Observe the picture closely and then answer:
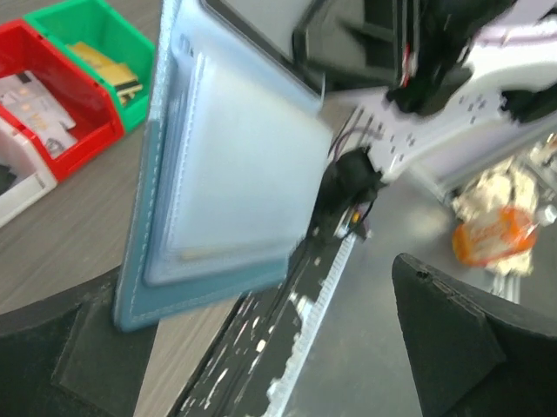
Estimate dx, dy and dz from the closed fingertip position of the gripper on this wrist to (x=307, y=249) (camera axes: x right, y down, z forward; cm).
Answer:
(5.1, 5.2, 49.9)

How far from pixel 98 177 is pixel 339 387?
471 millimetres

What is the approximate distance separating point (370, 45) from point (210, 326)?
43.0cm

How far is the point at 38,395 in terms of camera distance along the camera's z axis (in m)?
0.07

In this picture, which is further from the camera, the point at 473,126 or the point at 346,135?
the point at 346,135

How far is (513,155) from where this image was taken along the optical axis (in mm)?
808

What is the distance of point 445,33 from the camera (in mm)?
271

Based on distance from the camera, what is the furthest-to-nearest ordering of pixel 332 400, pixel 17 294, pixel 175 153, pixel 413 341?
pixel 332 400 → pixel 17 294 → pixel 413 341 → pixel 175 153

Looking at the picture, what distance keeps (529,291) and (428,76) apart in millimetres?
2808

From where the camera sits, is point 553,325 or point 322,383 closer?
point 553,325

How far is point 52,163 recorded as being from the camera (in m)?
0.46

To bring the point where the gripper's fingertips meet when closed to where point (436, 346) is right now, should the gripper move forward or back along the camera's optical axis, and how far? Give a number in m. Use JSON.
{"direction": "back", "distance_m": 0.046}

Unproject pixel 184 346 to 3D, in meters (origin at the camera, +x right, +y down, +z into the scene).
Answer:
(-0.122, 0.180, 0.490)

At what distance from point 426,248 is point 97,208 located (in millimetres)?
650

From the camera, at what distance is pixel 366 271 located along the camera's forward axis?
2.290 ft

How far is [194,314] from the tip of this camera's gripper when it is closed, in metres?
0.40

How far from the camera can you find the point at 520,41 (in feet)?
1.24

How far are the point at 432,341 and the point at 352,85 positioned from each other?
0.13 meters

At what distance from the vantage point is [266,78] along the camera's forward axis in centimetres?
13.0

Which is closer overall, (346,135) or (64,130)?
(64,130)

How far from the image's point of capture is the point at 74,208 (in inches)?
19.43

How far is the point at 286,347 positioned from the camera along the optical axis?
0.56m

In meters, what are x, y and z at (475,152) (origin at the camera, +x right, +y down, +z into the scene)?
(0.452, -0.129, 0.851)

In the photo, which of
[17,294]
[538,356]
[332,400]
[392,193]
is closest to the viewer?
[538,356]

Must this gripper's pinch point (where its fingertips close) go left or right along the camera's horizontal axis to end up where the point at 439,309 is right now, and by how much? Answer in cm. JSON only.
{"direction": "right", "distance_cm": 4.4}

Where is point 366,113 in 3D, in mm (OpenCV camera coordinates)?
(215, -231, 911)

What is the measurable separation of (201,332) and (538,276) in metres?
2.95
